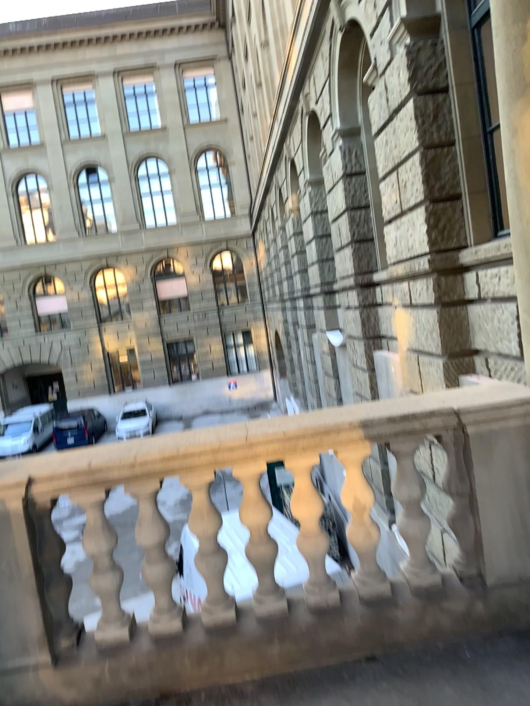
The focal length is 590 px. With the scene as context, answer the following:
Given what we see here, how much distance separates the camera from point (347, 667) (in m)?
2.38

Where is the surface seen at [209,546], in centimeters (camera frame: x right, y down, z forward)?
(-23, 87, 253)

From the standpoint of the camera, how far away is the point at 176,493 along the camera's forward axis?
246 centimetres

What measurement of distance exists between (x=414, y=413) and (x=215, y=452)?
833 mm

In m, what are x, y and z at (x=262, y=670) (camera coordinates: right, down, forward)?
(-0.01, 1.34, 2.42)

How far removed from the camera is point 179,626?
252cm

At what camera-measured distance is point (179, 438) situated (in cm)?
241

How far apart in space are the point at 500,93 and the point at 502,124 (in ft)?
0.42

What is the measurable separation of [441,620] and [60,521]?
5.43 feet

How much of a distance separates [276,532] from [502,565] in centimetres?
97

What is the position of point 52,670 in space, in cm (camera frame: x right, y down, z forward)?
(-86, 133, 240)

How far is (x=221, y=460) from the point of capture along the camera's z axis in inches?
94.6

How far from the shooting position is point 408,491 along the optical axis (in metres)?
2.56

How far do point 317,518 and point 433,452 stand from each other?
1.90 feet

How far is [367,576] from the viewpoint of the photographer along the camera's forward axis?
8.36 ft

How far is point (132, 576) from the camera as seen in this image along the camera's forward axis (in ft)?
8.38

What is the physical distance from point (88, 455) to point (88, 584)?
0.59 meters

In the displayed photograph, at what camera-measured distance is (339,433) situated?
2420 millimetres
